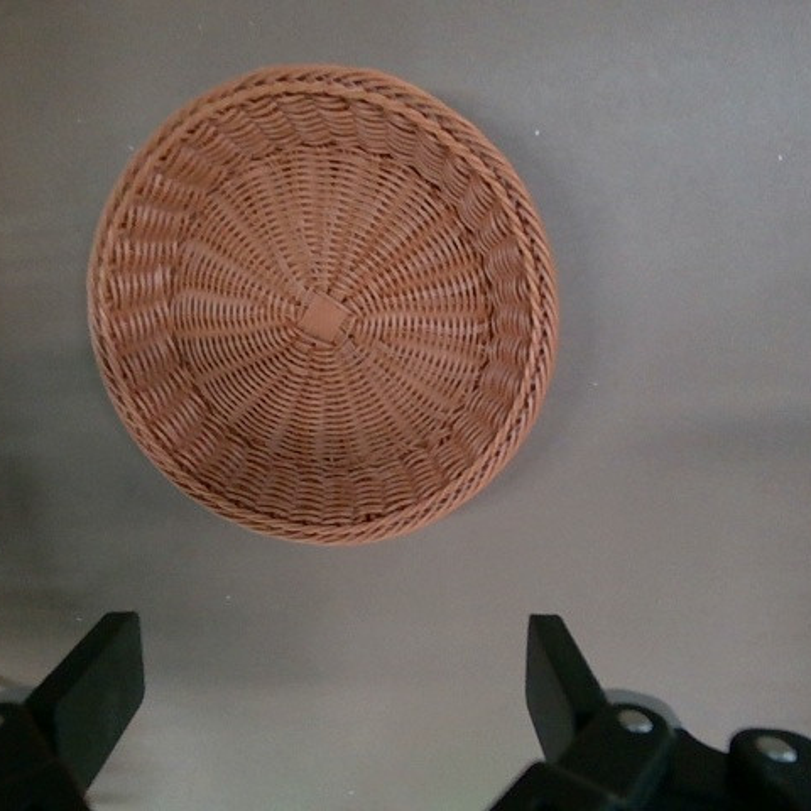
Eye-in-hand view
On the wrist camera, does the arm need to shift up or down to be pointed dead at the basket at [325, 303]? up
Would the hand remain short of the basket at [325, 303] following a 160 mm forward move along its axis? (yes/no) yes
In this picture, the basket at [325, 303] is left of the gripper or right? left
